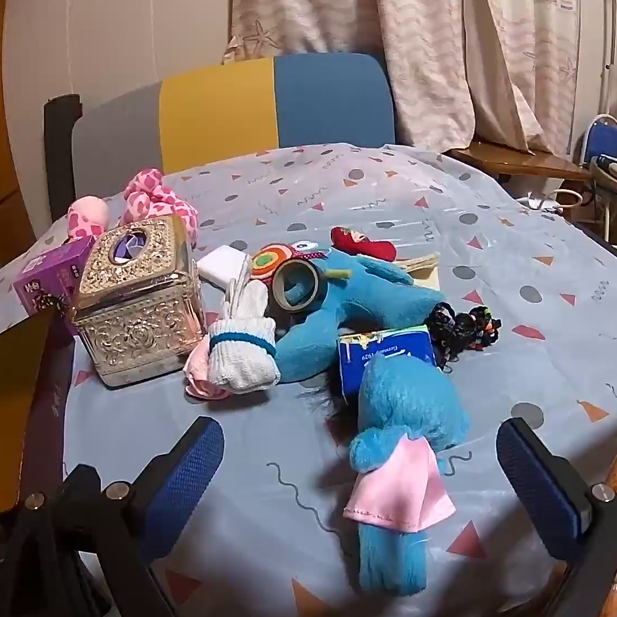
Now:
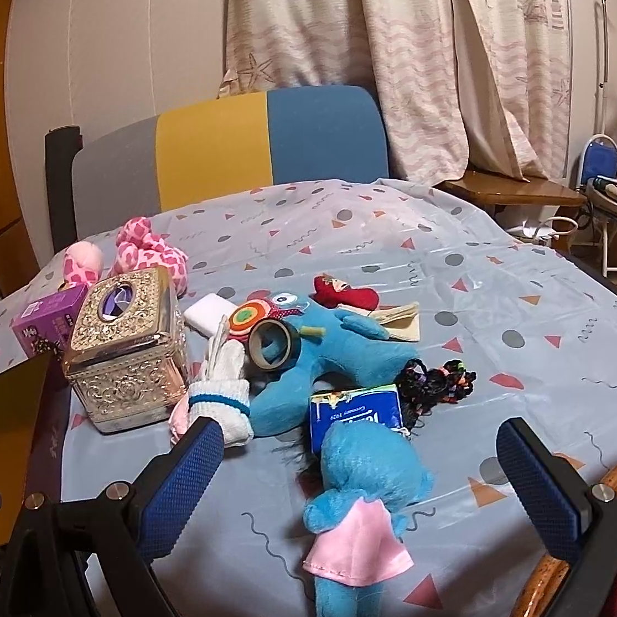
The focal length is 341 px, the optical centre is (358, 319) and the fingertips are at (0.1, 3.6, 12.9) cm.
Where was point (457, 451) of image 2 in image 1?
[487, 396]
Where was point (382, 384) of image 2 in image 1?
[412, 325]
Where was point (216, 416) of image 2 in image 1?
[240, 357]
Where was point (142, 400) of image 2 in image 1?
[155, 348]
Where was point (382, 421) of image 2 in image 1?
[419, 358]
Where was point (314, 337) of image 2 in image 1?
[339, 280]
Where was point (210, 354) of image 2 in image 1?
[232, 295]
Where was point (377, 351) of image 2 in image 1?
[403, 294]
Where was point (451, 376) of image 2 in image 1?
[479, 321]
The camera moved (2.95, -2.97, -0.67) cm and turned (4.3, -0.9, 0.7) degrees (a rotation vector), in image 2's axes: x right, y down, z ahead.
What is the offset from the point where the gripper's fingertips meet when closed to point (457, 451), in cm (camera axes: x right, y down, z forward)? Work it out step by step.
Same point in image 1: (487, 396)
Lens distortion: noticeable, but triangulation still works here
Without the rotation = (487, 396) rotated by (-4.3, 0.9, -0.7) degrees = (497, 422)
Disparity in x = 497 - 457 = 40 px
Pixels from centre = 497 - 358 = 139 px
Depth = (focal length * move right - pixels from centre * move ahead) / disparity = (341 * 2.95 - 139 * (-0.67)) / 40 = (1005.95 - (-93.13)) / 40 = 1099.08 / 40 = 27.5 cm
Right of the camera: about 8.7 cm
Down from the camera: about 11.6 cm
Offset = (right, down, depth) - fingertips = (8.7, 11.6, 27.5) - (0.1, 3.6, 12.9) = (8.6, 8.0, 14.6) cm
Would closing now pinch that exact spot? no
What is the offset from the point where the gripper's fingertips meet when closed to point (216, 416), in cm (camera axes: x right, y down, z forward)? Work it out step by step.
Same point in image 1: (240, 357)
Lens distortion: too large to triangulate
Depth: about 23.6 cm
Right of the camera: about -10.8 cm
Down from the camera: about 7.4 cm
Offset = (right, down, depth) - fingertips = (-10.8, 7.4, 23.6) - (0.1, 3.6, 12.9) = (-10.9, 3.8, 10.7) cm
Would closing now pinch that exact spot? no
